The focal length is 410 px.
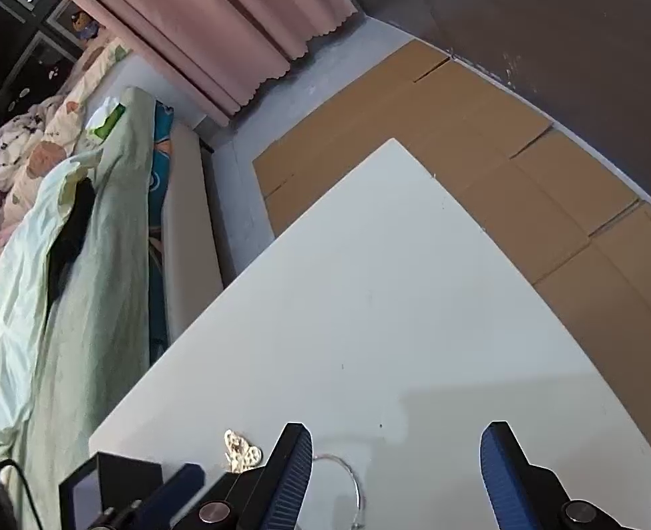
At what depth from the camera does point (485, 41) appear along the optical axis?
0.76 metres

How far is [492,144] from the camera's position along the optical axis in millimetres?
791

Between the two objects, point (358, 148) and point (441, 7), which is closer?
point (441, 7)

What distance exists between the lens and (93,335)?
0.52 meters

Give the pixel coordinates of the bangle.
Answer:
[338,502]

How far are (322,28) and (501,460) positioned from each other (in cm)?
165.2

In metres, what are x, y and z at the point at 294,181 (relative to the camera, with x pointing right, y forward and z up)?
(-0.090, 1.145, 0.235)

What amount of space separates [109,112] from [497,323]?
130.7 cm

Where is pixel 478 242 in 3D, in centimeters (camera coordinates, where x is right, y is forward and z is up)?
(7.7, 19.9, 1.3)

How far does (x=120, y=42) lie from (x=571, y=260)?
64.79 inches

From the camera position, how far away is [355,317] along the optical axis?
0.750ft

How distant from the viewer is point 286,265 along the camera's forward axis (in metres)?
0.29

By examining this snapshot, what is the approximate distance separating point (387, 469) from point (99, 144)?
1.24m

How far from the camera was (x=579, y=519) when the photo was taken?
61mm

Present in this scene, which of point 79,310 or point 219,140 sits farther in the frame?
point 219,140

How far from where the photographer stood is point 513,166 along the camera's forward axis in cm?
73.3

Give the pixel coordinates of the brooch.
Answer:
(242,453)

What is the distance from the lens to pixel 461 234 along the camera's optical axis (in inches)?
8.15

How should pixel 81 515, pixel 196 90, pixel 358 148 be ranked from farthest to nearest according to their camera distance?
1. pixel 196 90
2. pixel 358 148
3. pixel 81 515
